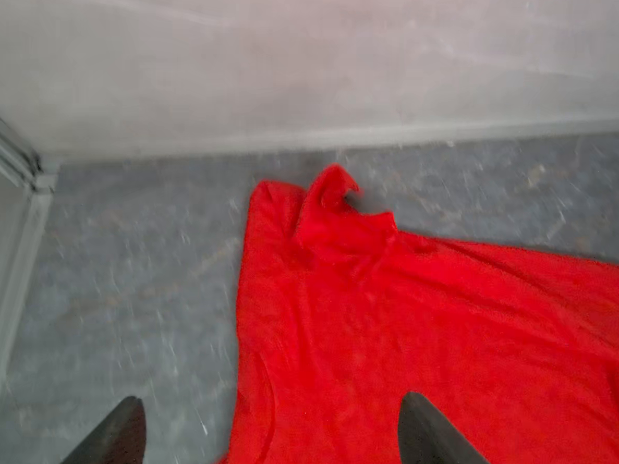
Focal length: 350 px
(1) From the fingertips, how far forward (along the gripper axis) is the red t-shirt near (597, 370) in mm? Digits only.
Solution: 178
(2) Sideways, where's the red t-shirt near (597, 370) compared to the fingertips in mm? Digits only. Use signs: + is right.
Solution: +319
